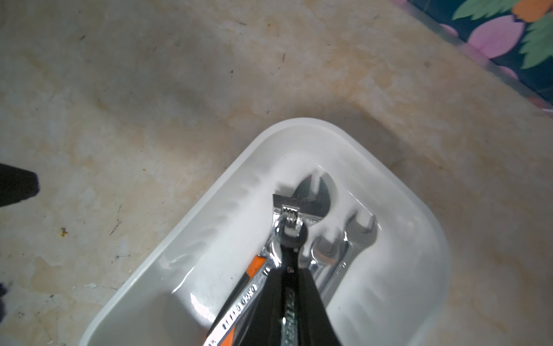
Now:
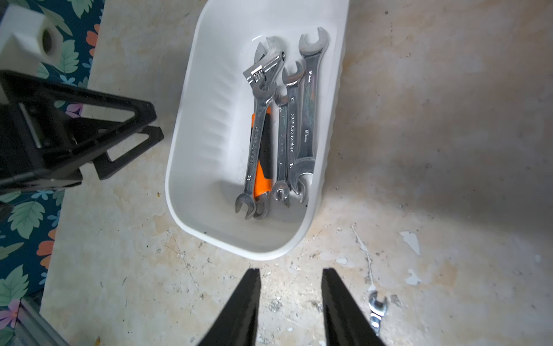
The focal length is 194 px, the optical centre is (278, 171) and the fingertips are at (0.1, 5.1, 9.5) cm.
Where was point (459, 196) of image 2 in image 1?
out of view
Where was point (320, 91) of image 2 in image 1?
[339, 290]
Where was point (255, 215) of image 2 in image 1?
out of view
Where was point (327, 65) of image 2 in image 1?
[358, 265]
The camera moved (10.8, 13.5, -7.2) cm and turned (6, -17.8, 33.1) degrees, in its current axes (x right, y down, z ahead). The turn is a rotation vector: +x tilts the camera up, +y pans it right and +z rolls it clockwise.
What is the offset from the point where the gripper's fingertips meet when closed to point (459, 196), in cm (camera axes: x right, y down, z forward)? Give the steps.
In image 1: out of view, so can't triangulate
Depth ~ 15.7 cm
Right of the camera = (x - centre x) * depth / focal length = (459 - 278) * 15.7 / 194 = 14.6 cm
Down from the camera = (y - centre y) * depth / focal length = (196 - 171) * 15.7 / 194 = 2.0 cm
Offset = (right, down, depth) - fingertips = (14.6, 2.0, 15.7) - (0.1, 5.1, 9.5) = (14.5, -3.1, 6.2) cm
If I closed now, would that point be between the fingertips? no
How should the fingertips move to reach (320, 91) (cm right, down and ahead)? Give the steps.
In image 1: (339, 290)
Lens distortion: small
Without the rotation = (339, 290) rotated by (-6, 17.8, -33.1) degrees = (506, 261)
Disparity in x = 506 - 320 = 186 px
Pixels from centre = 506 - 278 = 228 px
Depth = (focal length * move right - pixels from centre * move ahead) / disparity = (194 * 10.8 - 228 * (-7.2)) / 186 = (2095.2 - (-1641.6)) / 186 = 3736.8 / 186 = 20.1 cm
Right of the camera ~ 4.3 cm
Down from the camera ~ -7.7 cm
Offset = (right, down, depth) - fingertips = (4.3, -7.7, 20.1) - (0.1, 5.1, 9.5) = (4.2, -12.8, 10.6) cm
If I closed now, would that point be between the fingertips? no
